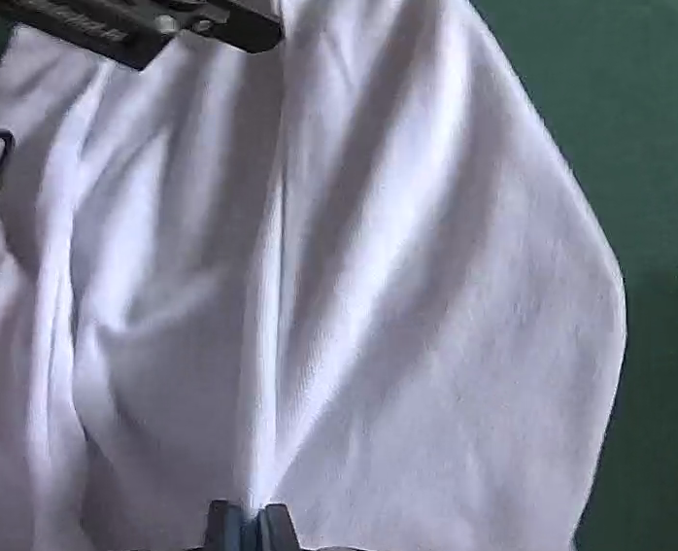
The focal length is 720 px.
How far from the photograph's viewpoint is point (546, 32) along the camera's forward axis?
0.941 feet

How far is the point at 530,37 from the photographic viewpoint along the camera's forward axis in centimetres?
28.5

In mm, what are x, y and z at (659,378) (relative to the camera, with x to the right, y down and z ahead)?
(83, 24, 171)

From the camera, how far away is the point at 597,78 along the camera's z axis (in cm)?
25.3

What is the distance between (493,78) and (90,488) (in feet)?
0.582

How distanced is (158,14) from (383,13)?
0.366 ft

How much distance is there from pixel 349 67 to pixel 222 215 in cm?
7.4

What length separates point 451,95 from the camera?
0.226 meters

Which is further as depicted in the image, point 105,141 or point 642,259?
point 105,141

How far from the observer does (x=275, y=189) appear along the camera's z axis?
0.213 metres

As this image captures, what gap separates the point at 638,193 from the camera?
0.660 feet

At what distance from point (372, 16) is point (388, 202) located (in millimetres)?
120

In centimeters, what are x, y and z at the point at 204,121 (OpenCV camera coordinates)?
(-4.9, -5.8, 26.2)

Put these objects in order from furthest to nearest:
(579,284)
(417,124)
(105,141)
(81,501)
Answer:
(105,141)
(417,124)
(579,284)
(81,501)

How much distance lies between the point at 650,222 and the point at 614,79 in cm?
8.5

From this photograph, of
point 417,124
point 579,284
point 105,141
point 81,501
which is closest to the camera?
point 81,501

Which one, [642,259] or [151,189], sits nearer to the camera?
[642,259]

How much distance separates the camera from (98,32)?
0.618ft

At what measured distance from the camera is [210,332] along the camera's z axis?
175 millimetres

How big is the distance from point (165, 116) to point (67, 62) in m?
0.084

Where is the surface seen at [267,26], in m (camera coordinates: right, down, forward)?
(-0.023, -0.086, 0.238)

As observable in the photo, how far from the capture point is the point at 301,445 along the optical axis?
0.144 meters

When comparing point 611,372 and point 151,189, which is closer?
point 611,372
